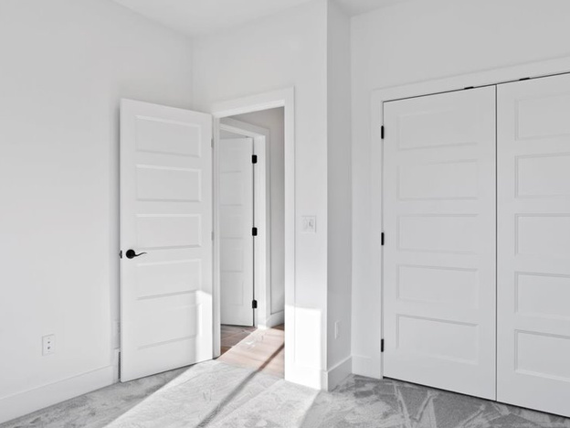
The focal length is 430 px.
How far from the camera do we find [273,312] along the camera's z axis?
4.75 m

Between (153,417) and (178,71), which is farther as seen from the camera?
(178,71)

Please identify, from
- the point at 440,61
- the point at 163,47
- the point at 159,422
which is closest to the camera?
the point at 159,422

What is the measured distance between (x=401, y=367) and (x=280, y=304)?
1.96 m

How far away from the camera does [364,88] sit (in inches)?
130

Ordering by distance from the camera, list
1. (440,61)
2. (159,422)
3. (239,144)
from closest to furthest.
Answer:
(159,422) < (440,61) < (239,144)

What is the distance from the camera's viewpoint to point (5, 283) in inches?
100

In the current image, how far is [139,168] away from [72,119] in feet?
1.78

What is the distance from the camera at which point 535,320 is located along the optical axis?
8.67ft

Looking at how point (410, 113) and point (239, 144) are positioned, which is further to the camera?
point (239, 144)

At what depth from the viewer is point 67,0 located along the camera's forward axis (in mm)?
2910

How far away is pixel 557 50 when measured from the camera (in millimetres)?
2610

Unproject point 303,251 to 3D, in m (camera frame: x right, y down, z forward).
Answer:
(0.14, 0.27, 3.11)

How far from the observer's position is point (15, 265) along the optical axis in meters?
2.60

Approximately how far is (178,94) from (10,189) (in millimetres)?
1602

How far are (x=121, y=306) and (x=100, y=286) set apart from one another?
21 cm

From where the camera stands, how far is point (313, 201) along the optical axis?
10.1 ft

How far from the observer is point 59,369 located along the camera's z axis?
281 cm

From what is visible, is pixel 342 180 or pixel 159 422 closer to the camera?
pixel 159 422

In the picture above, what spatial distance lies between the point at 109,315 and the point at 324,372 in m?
1.60

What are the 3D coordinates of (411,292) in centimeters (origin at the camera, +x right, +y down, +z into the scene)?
(91, 56, 309)

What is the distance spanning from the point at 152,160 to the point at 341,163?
55.9 inches

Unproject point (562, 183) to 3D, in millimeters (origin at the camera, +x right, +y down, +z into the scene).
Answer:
(1651, -180, 2566)
